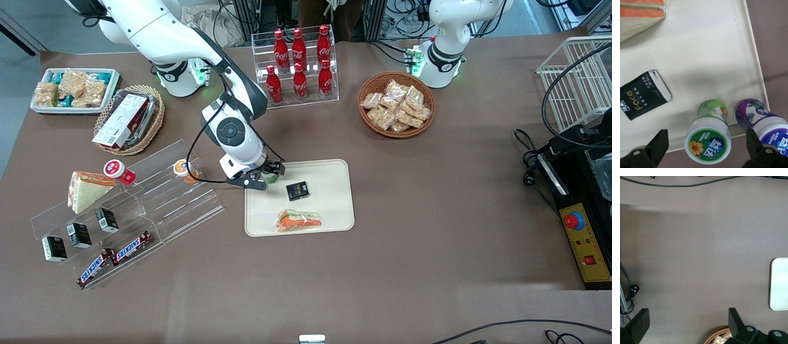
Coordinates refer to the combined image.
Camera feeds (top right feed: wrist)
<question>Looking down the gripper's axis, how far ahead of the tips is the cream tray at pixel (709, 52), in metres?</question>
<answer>0.068 metres.</answer>
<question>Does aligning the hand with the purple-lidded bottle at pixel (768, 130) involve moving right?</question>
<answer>Yes.</answer>
